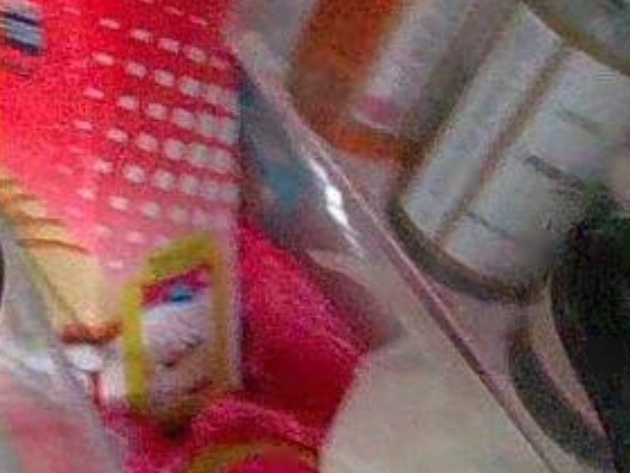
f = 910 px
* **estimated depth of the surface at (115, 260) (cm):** 28.1
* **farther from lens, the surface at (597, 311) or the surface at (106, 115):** surface at (106, 115)
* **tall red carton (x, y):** (102, 28)
